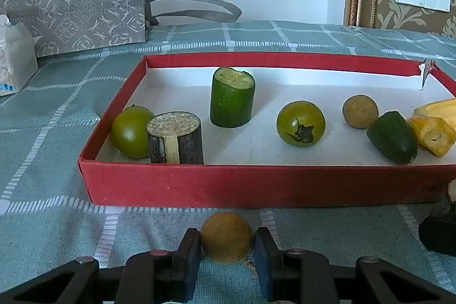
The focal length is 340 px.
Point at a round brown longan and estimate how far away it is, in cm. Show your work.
Position in the image: (226, 237)
Endpoints: (226, 211), (226, 264)
Size in the image = 264 - 211 = 53 px
Physical size ≈ 2.4 cm
Distance from the camera = focal length * physical size / size in the image = 340 * 2.4 / 53 = 15.4 cm
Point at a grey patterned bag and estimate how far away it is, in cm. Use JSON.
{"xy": [68, 10], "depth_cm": 42.3}
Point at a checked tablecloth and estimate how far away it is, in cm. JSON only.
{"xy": [28, 145], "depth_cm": 25.4}
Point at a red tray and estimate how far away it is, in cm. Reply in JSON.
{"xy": [275, 183], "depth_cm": 18.0}
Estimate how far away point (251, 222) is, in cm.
18.8
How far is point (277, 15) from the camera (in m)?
0.761
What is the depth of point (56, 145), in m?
0.252
